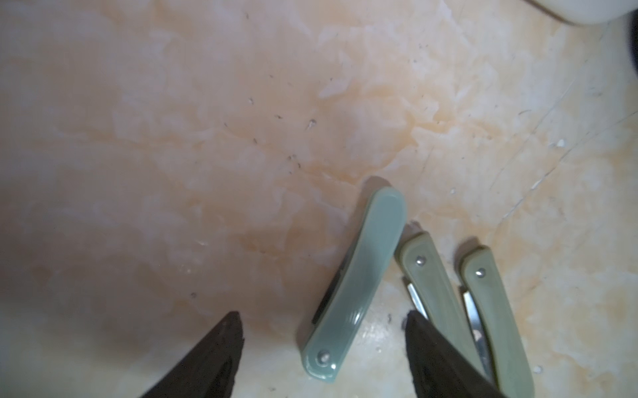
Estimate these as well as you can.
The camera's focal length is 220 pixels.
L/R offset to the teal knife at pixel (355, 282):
1.7 cm right.
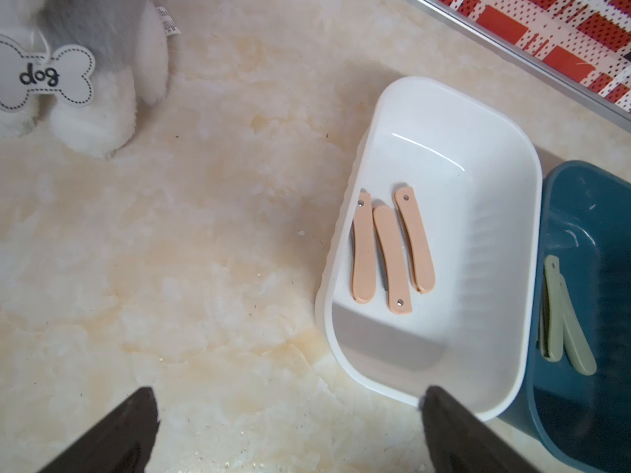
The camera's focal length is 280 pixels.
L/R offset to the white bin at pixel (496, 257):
19.5 cm right.
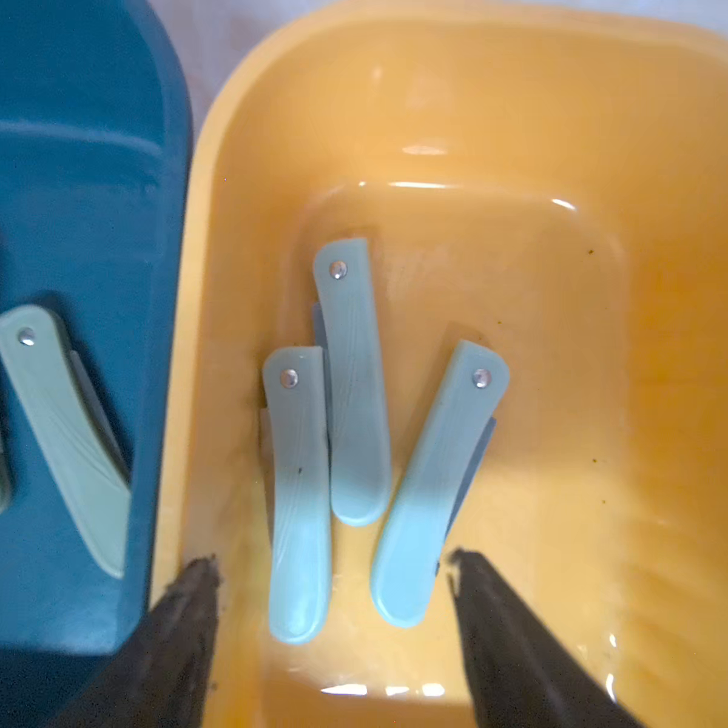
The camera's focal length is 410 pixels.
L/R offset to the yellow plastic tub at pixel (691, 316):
12.0 cm right.
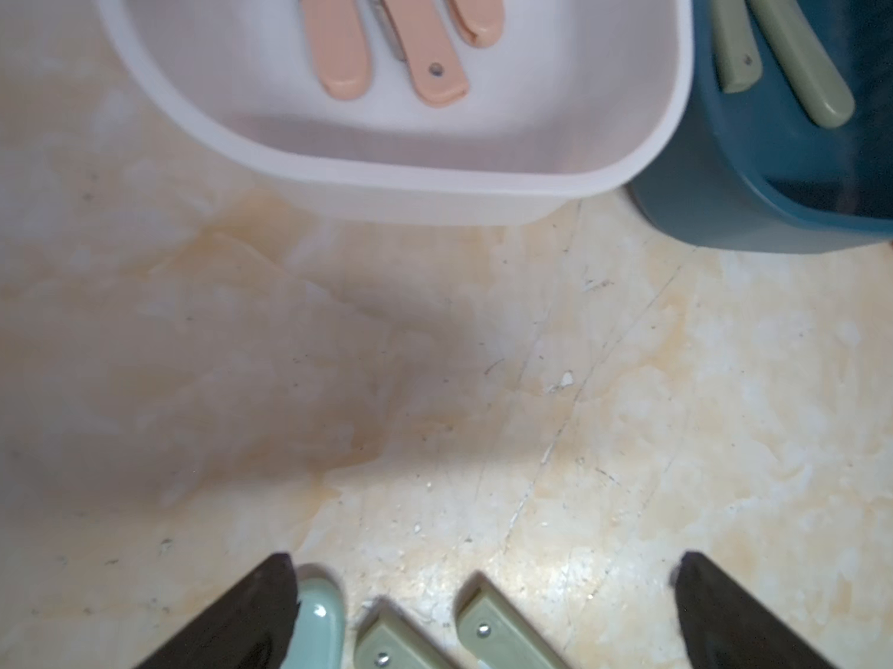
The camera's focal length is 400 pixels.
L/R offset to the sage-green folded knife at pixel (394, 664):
3.4 cm left.
